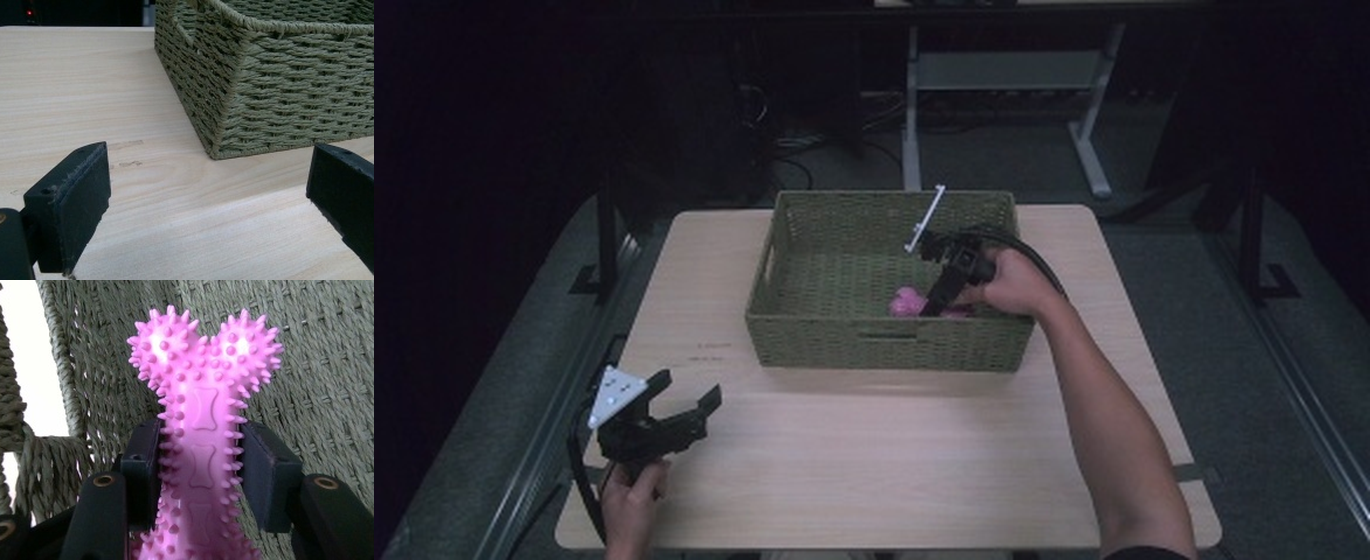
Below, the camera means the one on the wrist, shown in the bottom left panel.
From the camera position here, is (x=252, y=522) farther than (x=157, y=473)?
Yes

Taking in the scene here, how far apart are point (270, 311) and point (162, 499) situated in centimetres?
14.4

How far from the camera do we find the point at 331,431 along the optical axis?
160 mm

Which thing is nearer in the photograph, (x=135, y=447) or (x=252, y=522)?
(x=135, y=447)

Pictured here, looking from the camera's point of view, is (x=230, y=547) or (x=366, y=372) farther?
(x=366, y=372)

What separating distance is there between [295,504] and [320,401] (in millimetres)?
112

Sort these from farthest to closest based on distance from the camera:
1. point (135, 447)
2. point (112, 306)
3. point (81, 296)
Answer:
1. point (112, 306)
2. point (81, 296)
3. point (135, 447)

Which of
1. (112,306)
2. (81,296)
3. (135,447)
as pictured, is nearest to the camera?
(135,447)

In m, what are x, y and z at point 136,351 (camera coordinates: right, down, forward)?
(-0.016, -0.022, 0.081)

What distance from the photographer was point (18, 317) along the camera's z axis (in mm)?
199

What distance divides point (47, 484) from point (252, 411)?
0.126 meters

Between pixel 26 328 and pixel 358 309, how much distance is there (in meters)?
0.237

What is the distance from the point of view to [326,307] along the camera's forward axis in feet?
0.525

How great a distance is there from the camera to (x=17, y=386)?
0.077m

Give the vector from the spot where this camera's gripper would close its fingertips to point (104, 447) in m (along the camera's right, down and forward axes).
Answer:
(-0.044, 0.007, 0.012)

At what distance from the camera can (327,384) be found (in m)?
0.160

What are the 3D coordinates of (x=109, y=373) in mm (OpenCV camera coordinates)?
(-50, -30, 160)

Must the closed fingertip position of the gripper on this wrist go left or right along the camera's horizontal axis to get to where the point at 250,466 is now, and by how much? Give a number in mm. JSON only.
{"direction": "right", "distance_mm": 17}

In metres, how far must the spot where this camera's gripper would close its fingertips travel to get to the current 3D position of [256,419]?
0.068

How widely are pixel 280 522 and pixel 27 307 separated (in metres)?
0.233

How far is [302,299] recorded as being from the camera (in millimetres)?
163

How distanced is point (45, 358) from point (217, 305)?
0.452 ft

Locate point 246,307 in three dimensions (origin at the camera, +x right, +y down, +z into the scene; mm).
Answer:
(38, -74, 167)

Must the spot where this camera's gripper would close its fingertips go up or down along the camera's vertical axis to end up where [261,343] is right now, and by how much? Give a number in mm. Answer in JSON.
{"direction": "up", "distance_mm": 30}

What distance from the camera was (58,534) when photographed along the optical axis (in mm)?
59

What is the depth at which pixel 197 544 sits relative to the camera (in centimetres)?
7.4

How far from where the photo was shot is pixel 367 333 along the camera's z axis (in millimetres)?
157
